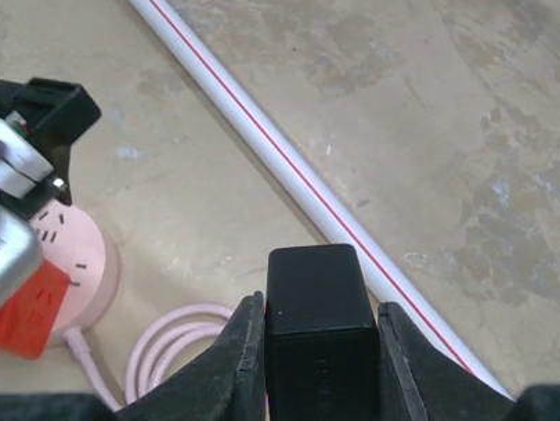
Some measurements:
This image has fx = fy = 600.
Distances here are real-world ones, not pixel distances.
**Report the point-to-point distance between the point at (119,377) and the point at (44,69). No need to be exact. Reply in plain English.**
The point at (119,377) and the point at (44,69) are 27 cm apart.

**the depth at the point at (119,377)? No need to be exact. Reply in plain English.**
In this image, the depth of the point at (119,377) is roughly 42 cm.

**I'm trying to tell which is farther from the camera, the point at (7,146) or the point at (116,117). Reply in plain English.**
Checking the point at (7,146) against the point at (116,117), the farther from the camera turns out to be the point at (116,117).

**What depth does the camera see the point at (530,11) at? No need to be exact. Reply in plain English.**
Looking through the camera, the point at (530,11) is about 52 cm away.

